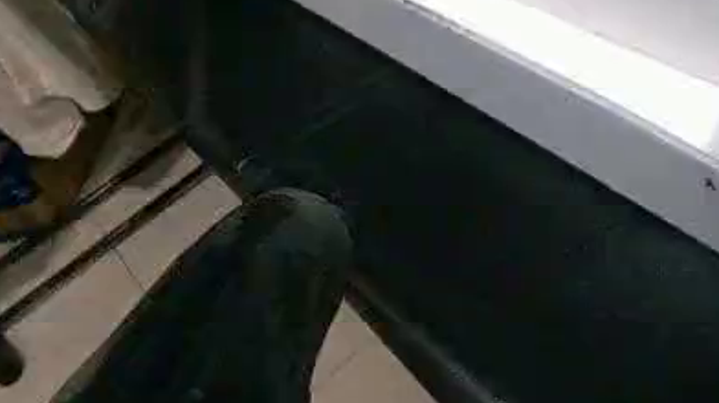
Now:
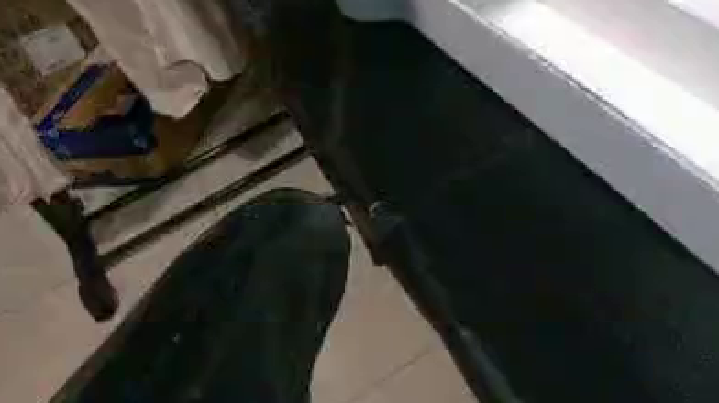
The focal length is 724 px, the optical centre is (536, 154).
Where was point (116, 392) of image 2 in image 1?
on the gripper
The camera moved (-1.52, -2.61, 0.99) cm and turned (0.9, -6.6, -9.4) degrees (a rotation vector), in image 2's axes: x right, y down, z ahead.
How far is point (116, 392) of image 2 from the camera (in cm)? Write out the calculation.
Match in image 1: it moves with the camera, so can't triangulate
Estimated depth ~ 5.9 cm
